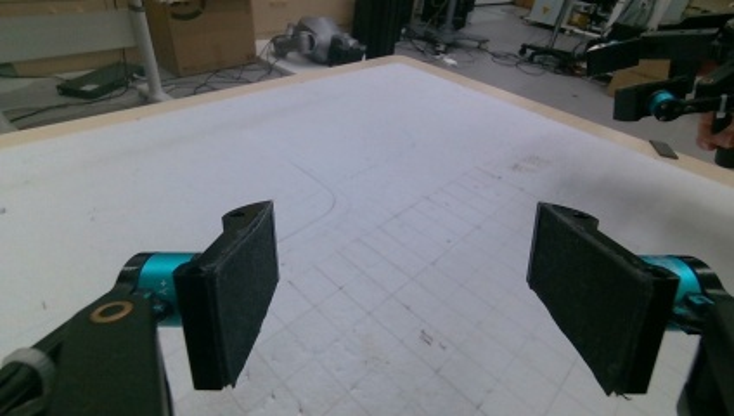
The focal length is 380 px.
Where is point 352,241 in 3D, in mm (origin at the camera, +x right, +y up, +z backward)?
(-10, -23, -258)

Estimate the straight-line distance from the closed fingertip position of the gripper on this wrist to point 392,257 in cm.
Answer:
13.8

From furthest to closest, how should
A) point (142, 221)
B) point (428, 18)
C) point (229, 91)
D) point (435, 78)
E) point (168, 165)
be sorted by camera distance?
1. point (428, 18)
2. point (435, 78)
3. point (229, 91)
4. point (168, 165)
5. point (142, 221)

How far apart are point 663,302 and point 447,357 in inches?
5.79

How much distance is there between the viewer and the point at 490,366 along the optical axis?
194 mm

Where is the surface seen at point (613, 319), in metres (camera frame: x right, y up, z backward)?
(0.046, -0.021, -0.070)

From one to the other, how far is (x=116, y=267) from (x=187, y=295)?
0.639 feet

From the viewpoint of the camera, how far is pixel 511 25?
4.36 meters

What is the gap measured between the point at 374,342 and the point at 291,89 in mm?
360

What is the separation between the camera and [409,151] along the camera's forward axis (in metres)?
0.37

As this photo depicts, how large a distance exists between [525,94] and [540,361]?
2.81m

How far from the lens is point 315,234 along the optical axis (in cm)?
25.9

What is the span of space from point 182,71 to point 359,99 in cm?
212.4

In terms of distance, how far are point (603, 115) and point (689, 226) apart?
8.573ft

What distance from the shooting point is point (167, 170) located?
302mm

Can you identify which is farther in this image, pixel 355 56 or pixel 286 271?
pixel 355 56

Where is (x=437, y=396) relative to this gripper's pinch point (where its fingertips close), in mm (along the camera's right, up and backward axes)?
(24, -82, -65)

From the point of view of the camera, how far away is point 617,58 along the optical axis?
319 millimetres

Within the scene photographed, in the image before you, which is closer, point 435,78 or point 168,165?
point 168,165

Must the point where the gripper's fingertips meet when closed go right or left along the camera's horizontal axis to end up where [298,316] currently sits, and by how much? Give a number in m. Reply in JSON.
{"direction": "left", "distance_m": 0.047}

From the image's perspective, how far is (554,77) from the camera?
3100mm

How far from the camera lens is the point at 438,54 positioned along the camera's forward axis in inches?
127.24

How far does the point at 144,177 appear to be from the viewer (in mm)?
292

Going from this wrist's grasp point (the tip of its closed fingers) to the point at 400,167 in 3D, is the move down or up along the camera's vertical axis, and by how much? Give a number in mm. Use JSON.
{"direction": "up", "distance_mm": 45}

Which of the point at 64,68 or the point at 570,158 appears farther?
the point at 64,68

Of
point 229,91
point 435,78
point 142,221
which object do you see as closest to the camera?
point 142,221

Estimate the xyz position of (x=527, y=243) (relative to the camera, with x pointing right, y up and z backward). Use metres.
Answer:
(0.117, -0.026, -0.276)
